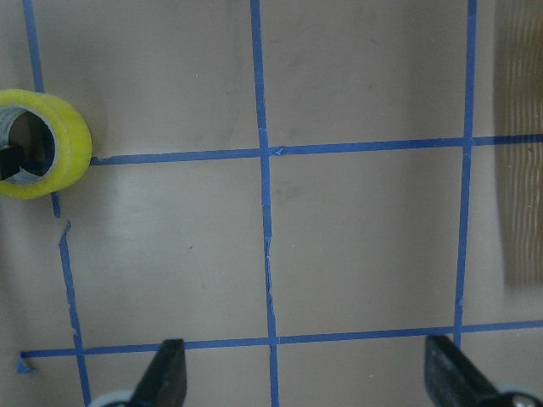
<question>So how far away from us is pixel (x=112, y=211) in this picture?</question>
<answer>464 mm</answer>
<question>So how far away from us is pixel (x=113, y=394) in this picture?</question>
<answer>512 mm</answer>
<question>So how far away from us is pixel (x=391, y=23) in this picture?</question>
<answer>431 mm</answer>
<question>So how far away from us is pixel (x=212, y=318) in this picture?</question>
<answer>494 mm</answer>
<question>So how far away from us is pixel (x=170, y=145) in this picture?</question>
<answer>451 mm</answer>
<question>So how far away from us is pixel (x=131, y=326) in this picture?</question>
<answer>493 mm</answer>
